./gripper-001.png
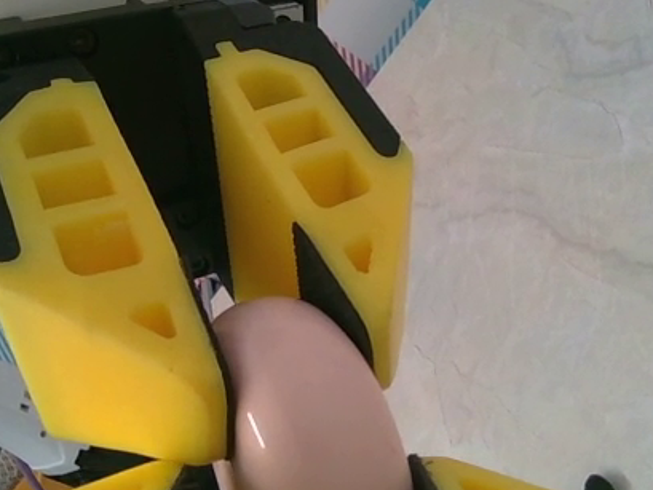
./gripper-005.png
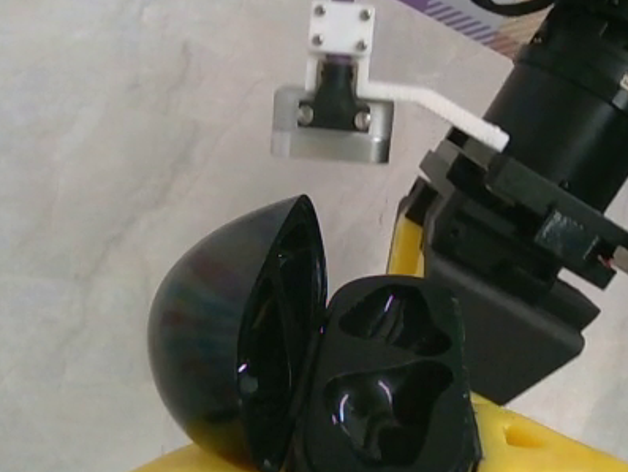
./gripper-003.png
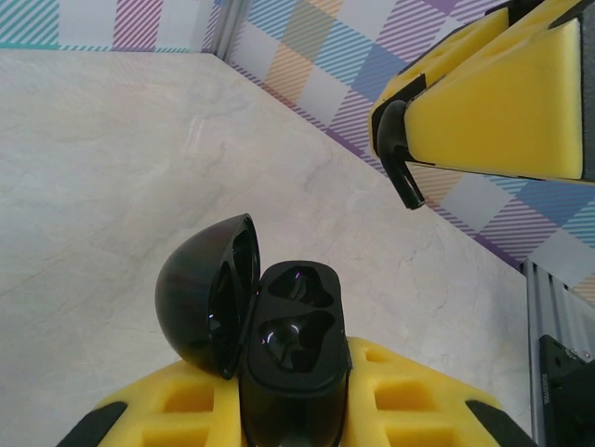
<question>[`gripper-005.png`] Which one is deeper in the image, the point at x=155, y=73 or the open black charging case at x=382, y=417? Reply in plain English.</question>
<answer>The point at x=155, y=73 is deeper.</answer>
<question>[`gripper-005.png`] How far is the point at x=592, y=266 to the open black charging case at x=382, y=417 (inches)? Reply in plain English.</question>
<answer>Estimated: 5.8 in.</answer>
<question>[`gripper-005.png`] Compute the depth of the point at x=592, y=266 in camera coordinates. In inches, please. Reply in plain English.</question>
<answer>7.7 in.</answer>
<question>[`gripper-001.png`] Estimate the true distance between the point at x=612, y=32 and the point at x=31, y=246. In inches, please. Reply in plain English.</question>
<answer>About 17.7 in.</answer>
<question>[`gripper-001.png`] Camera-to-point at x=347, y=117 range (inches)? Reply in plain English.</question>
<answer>Roughly 4.3 in from the viewpoint.</answer>
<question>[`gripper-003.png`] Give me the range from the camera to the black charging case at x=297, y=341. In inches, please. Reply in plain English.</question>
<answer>Roughly 3.0 in from the viewpoint.</answer>
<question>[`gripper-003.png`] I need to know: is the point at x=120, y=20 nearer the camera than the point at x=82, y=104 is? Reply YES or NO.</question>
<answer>NO</answer>
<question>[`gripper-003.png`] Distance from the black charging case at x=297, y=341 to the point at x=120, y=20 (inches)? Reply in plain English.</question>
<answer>approx 26.0 in</answer>
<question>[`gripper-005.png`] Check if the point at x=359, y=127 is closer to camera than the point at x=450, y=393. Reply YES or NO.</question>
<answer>NO</answer>
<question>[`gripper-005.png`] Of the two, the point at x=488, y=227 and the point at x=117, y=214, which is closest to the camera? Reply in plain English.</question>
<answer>The point at x=488, y=227, I think.</answer>
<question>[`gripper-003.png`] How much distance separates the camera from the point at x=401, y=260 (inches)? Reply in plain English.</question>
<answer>About 18.2 in from the camera.</answer>
